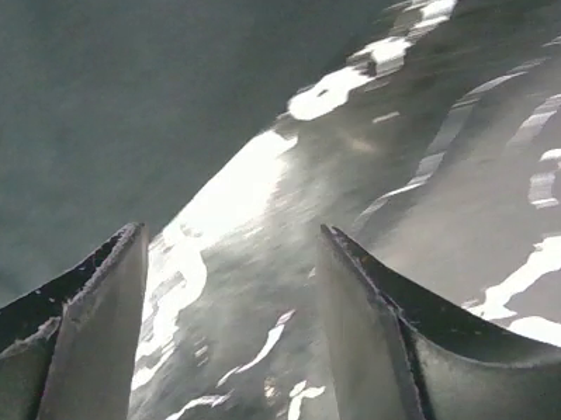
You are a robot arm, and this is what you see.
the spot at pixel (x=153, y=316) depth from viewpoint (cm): 25.1
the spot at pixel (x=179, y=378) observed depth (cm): 26.5
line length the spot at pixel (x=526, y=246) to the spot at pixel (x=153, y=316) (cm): 15.9
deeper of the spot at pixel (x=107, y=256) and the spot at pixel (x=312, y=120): spot at pixel (x=312, y=120)
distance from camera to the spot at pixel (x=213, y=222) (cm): 22.7
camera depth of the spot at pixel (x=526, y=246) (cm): 21.9
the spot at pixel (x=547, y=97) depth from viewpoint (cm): 19.3
